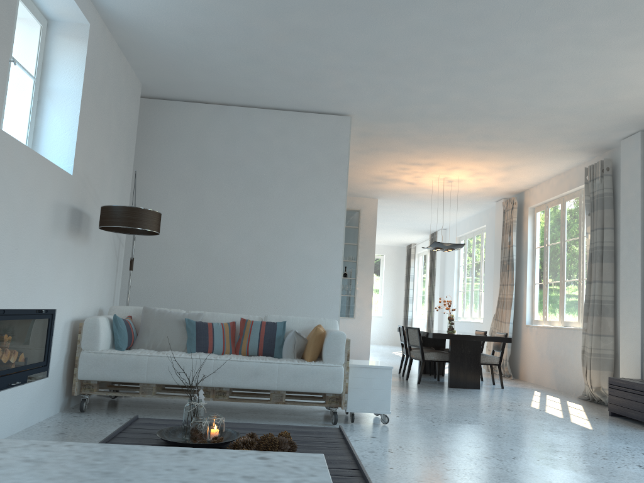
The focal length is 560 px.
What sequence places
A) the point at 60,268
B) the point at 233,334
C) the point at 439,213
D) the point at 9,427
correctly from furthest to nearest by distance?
the point at 439,213
the point at 233,334
the point at 60,268
the point at 9,427

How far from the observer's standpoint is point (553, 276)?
342 inches

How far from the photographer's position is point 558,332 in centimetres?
823

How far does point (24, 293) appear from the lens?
11.9ft

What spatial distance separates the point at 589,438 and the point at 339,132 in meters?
4.02

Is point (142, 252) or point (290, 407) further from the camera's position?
point (142, 252)

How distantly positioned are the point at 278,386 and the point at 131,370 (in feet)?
3.83

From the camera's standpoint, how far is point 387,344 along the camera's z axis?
18.0m

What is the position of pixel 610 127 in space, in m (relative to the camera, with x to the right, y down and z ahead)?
(3.32, -1.39, 6.41)

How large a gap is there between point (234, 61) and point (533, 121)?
3441mm

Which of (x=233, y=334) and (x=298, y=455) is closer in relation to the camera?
(x=298, y=455)

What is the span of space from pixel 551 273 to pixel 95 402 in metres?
6.89

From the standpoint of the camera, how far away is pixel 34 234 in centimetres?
371

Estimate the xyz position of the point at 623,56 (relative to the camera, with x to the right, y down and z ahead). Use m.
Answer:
(2.56, -1.63, 4.74)

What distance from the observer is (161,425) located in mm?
3240

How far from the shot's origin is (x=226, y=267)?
6.23 meters

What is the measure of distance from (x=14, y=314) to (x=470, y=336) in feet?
18.3

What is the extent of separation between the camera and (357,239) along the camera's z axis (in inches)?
434

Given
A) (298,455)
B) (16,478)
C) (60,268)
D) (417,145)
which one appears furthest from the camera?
(417,145)

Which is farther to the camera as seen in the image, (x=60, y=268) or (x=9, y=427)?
(x=60, y=268)

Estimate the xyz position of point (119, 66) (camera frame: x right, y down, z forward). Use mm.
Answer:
(-1899, -1700, 5220)

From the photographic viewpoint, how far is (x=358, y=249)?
1100cm

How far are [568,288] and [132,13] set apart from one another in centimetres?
684
